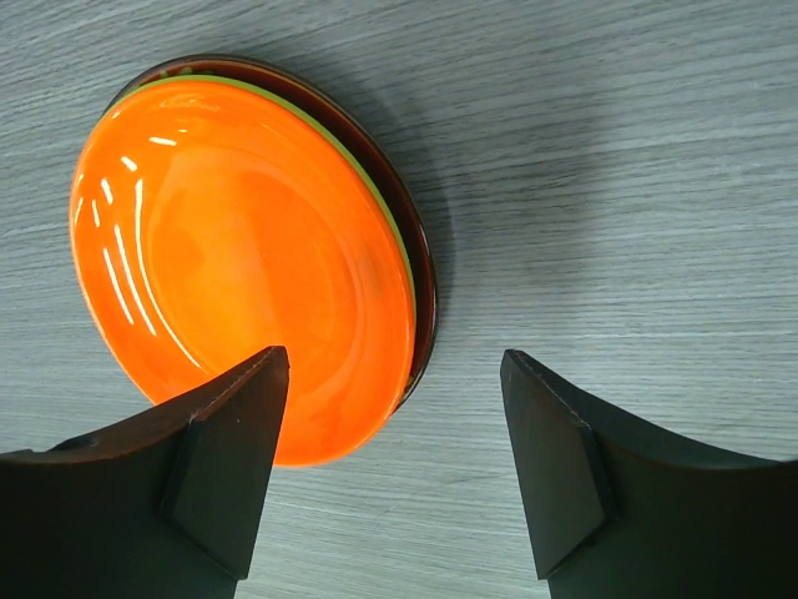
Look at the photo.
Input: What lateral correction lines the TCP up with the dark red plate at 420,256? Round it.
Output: Right: 1cm
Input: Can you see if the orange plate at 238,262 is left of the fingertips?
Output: Yes
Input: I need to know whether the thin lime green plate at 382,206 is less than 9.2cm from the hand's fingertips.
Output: Yes
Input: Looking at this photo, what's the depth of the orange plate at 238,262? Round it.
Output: 20cm
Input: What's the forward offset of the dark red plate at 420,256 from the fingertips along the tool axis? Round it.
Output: 3cm
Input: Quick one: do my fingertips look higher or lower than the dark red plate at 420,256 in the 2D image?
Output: Lower
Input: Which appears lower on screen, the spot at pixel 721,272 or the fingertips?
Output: The fingertips
